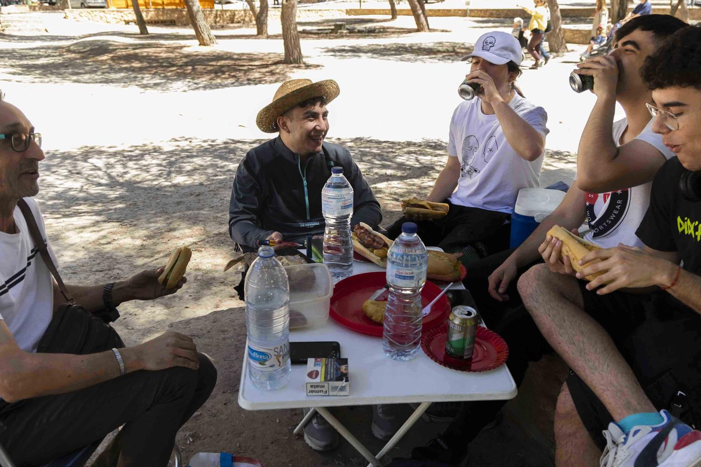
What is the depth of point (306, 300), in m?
2.260
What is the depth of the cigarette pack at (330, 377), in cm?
187.9
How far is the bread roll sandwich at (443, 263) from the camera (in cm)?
262.1
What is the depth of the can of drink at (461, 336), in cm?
196.8
